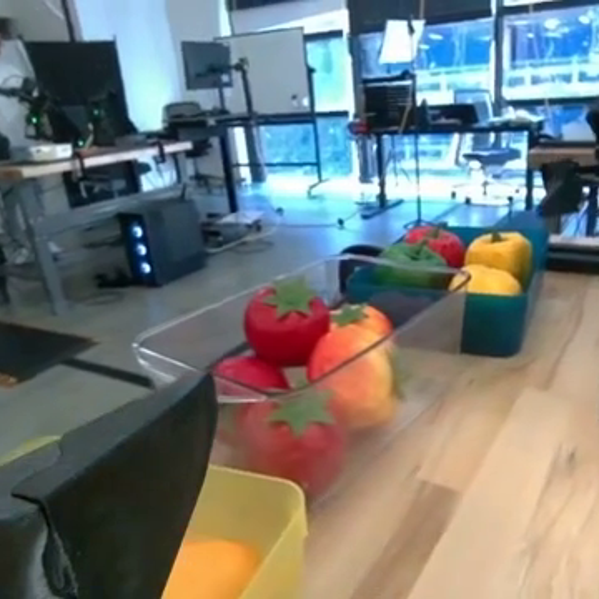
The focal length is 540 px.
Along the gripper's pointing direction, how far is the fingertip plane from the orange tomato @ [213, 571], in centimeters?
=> 9.2 cm
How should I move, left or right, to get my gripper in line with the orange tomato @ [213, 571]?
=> left
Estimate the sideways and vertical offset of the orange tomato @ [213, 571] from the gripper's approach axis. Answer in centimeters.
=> 7.8 cm left and 14.3 cm down
